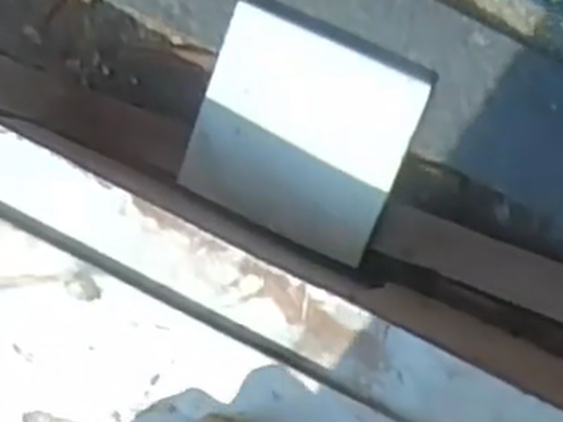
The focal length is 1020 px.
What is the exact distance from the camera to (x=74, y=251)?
0.393 metres

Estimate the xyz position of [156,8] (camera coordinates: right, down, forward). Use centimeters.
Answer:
(-5.3, -8.7, 46.2)

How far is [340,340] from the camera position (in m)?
0.382

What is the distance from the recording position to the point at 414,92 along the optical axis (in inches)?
16.96

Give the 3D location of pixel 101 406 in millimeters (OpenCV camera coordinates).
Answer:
(-69, 75, 391)

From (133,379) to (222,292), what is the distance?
0.155 feet

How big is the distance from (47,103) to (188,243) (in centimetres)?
13.0

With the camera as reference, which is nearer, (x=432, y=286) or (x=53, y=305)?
(x=53, y=305)

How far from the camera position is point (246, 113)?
447mm

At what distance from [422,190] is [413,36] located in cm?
6.4

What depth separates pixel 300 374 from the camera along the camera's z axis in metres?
0.380

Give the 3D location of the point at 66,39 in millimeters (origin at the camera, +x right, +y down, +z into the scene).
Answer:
(-96, -76, 482)

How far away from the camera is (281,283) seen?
1.265 ft

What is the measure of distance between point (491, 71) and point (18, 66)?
214 millimetres

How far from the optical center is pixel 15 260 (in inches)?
15.65

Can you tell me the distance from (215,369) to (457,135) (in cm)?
14.3

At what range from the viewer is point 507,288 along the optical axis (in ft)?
1.449

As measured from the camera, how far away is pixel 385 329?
14.93 inches
